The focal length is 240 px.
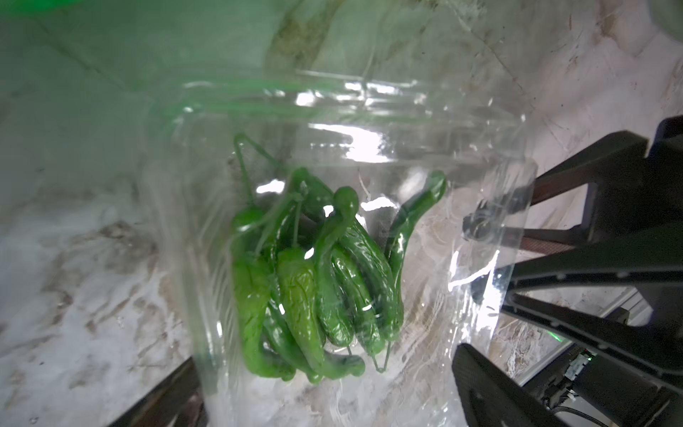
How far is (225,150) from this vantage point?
0.369 ft

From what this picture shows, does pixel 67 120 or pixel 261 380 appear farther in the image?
pixel 261 380

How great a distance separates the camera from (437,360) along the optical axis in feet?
0.734

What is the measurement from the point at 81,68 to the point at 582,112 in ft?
1.012

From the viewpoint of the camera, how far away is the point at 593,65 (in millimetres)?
179

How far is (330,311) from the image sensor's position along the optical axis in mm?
119

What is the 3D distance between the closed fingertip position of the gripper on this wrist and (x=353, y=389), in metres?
0.126

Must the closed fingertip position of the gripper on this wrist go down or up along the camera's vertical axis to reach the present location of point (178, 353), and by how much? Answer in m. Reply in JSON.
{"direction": "down", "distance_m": 0.019}

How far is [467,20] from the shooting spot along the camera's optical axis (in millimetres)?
135

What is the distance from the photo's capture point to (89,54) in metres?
0.088

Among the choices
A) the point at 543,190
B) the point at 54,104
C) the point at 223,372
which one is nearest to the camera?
the point at 54,104

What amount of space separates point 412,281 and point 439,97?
0.119 m

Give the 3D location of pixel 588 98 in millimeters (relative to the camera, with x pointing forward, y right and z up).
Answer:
(188, 197, 90)

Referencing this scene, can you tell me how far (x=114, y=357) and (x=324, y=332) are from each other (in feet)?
0.356

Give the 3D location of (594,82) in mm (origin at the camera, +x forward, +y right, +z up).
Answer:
(185, 199, 100)

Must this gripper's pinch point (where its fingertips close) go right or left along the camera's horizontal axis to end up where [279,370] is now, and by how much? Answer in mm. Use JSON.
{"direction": "left", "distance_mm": 29}

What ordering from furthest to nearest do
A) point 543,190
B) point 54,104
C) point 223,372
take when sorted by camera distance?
point 223,372, point 543,190, point 54,104

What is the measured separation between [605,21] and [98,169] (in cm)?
31.8

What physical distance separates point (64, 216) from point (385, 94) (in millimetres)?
156

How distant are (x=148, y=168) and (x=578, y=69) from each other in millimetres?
280

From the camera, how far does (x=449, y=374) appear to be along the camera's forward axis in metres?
0.237

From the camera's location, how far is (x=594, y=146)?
4.76 inches

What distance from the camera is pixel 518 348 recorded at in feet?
0.896

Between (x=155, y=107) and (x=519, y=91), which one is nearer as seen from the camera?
(x=155, y=107)

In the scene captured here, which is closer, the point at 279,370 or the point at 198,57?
the point at 198,57

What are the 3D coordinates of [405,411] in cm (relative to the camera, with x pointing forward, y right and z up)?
(23.0, 6.5, -17.1)

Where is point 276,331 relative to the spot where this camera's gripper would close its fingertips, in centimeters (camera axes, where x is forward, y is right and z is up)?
(1.9, -2.9, 0.1)
